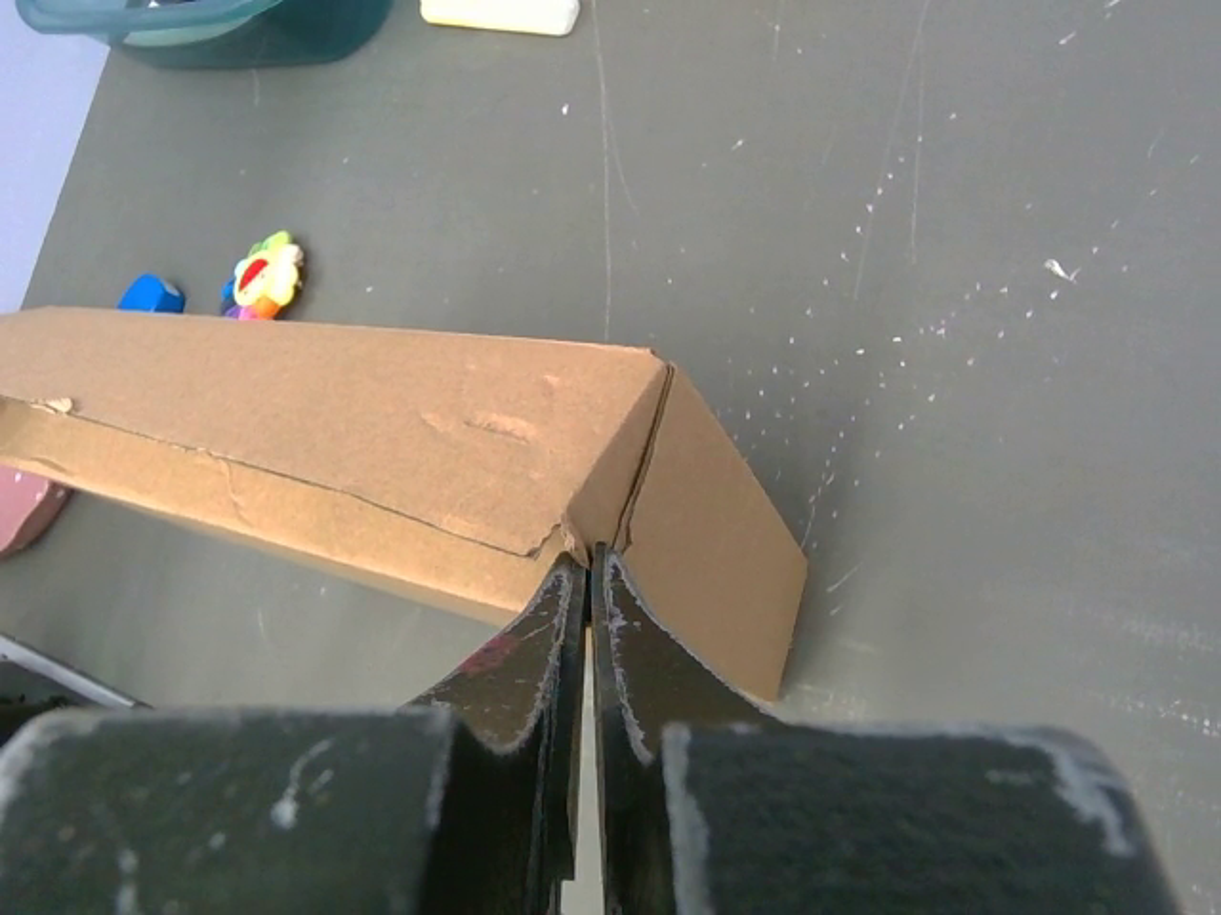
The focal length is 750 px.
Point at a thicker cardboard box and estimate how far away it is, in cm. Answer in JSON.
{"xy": [430, 466], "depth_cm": 15.0}
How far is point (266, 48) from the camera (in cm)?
52.9
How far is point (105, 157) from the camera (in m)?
0.638
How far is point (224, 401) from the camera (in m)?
0.187
